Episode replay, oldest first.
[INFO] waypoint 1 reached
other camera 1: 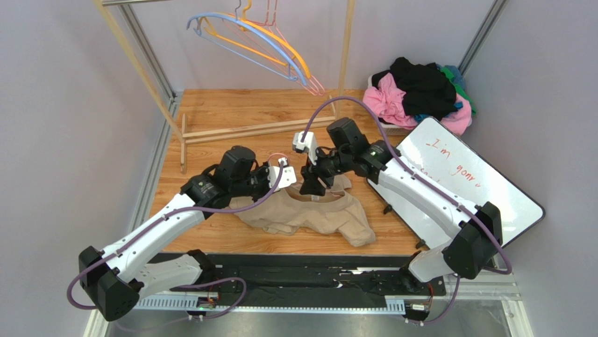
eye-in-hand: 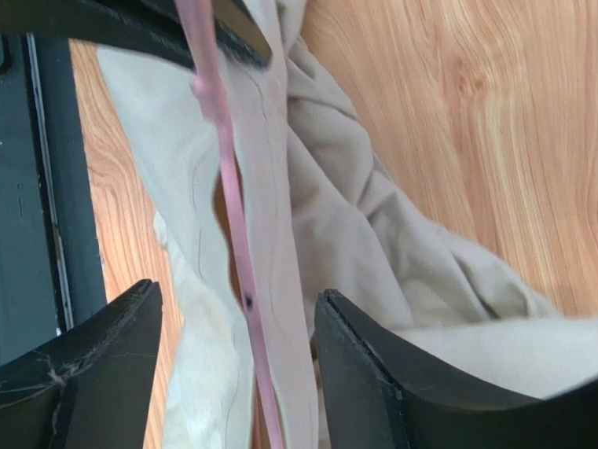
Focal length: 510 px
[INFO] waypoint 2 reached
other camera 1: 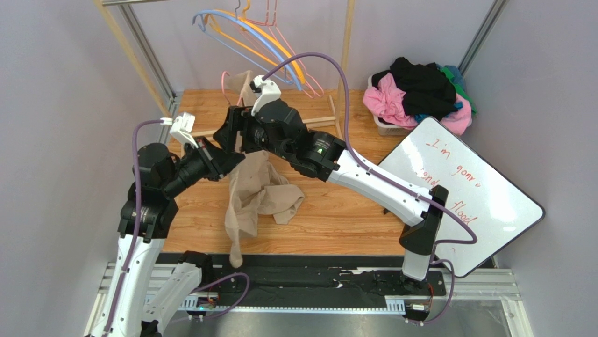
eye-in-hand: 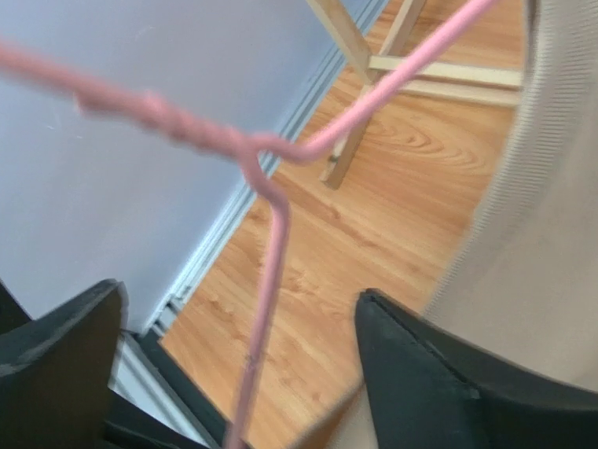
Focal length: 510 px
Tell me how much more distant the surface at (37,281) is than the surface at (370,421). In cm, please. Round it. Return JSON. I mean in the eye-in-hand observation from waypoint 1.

{"estimate_cm": 28}

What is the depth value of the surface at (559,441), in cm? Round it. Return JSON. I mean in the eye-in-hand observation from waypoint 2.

{"estimate_cm": 6}

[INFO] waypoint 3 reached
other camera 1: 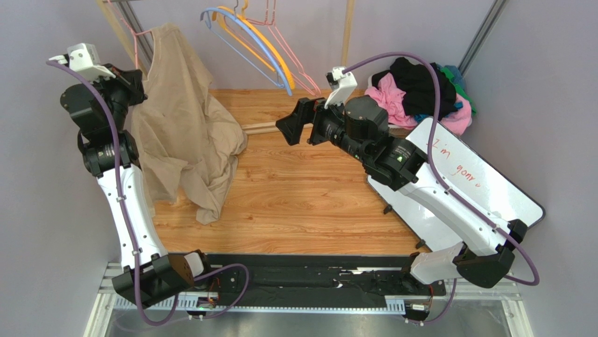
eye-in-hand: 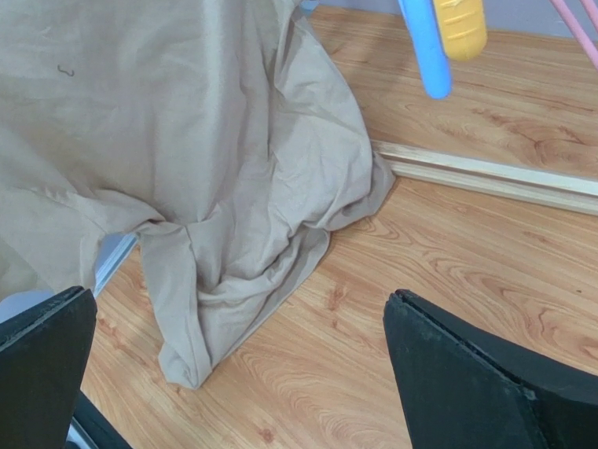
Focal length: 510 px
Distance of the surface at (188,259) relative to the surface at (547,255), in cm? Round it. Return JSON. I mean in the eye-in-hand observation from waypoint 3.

{"estimate_cm": 39}

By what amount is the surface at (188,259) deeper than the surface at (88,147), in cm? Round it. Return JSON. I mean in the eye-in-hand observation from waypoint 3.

{"estimate_cm": 13}

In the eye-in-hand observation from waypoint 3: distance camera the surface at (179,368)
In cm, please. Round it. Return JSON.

{"estimate_cm": 61}

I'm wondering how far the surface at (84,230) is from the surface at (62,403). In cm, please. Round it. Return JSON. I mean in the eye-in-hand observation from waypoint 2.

{"estimate_cm": 52}

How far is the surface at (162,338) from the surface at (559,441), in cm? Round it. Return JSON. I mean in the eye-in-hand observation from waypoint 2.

{"estimate_cm": 63}

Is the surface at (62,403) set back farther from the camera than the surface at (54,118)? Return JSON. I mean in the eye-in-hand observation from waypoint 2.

{"estimate": false}

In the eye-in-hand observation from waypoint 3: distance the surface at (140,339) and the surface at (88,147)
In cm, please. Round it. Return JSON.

{"estimate_cm": 29}

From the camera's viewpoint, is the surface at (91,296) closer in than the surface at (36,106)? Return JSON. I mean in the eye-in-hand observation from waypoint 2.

{"estimate": true}

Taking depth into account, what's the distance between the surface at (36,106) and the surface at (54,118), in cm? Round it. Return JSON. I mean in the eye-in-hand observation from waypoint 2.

{"estimate_cm": 2}

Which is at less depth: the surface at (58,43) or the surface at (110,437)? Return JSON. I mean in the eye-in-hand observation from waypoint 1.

{"estimate": "surface at (110,437)"}

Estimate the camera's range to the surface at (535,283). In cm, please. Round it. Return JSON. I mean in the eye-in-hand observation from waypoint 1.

{"estimate_cm": 34}

